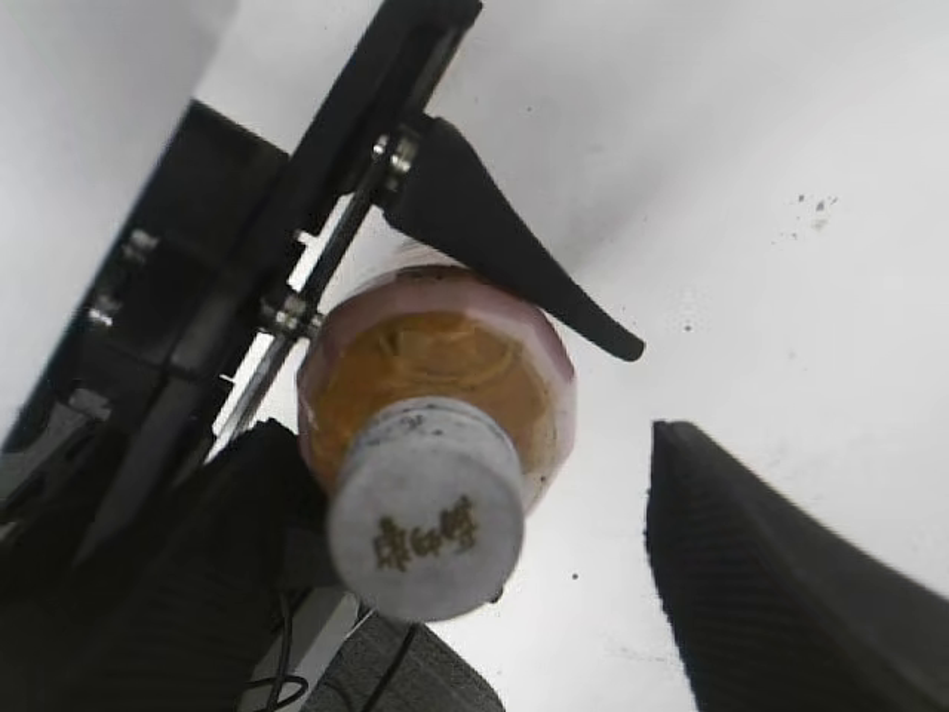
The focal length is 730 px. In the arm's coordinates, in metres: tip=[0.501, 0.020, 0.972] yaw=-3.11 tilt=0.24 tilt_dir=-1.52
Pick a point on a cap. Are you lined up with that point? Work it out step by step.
Cap: pixel (427, 511)
Where the gripper would land: (470, 480)
Error right in the image ≈ -0.007 m
Error up in the image ≈ 0.004 m
Image right, in the arm's axes = (cos(yaw), sin(yaw)) = (cos(-3.11), sin(-3.11)) = (-1.000, -0.032)
Image up, in the arm's axes = (-sin(yaw), cos(yaw)) = (0.032, -1.000)
Move = error right * image right + error up * image up = -0.007 * (-1.000, -0.032) + 0.004 * (0.032, -1.000) = (0.007, -0.004) m
New position = tip + move = (0.501, 0.020) + (0.007, -0.004) = (0.508, 0.016) m
Length of the move = sqrt(0.007^2 + (-0.004)^2) = 0.008 m
Lined up (within 0.02 m)? 0.008 < 0.02, so yes
